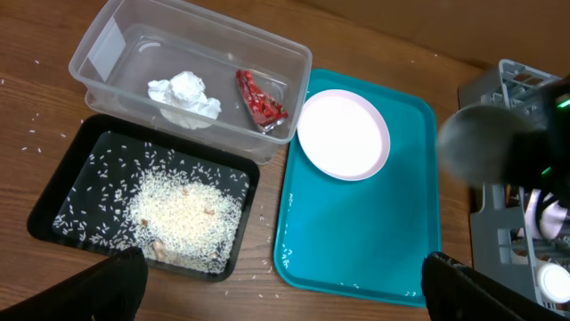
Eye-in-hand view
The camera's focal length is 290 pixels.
Give the along-axis distance from the fingertip plane to the red wrapper.
41.9 cm.
Determine how far the end effector tips are from the black tray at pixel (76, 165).
43.7 cm.
How far left or right of the fingertips is the red wrapper?
3.5 cm to the left.
